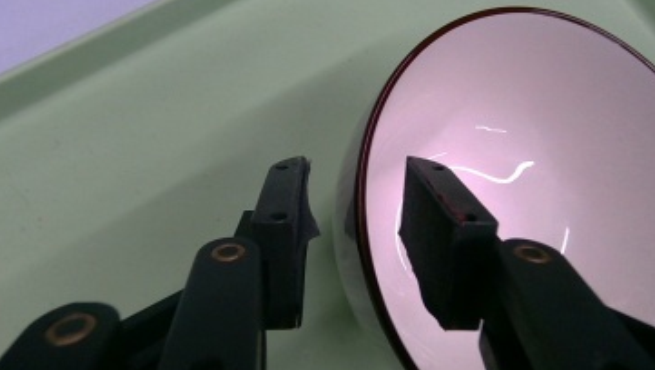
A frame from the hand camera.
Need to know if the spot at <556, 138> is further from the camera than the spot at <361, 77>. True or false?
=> False
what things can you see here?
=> a shiny pale bowl on a light green surface, with the black gripper's two fingers in front.
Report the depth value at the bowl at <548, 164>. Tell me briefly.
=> The range from the camera to the bowl at <548, 164> is 14.3 cm.
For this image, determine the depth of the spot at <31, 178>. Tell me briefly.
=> In camera coordinates, the spot at <31, 178> has a depth of 12.3 cm.
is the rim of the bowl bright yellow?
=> no, it's dark brown
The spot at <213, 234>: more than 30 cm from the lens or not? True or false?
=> False
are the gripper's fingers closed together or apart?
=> they're apart, with the bowl's edge between them.
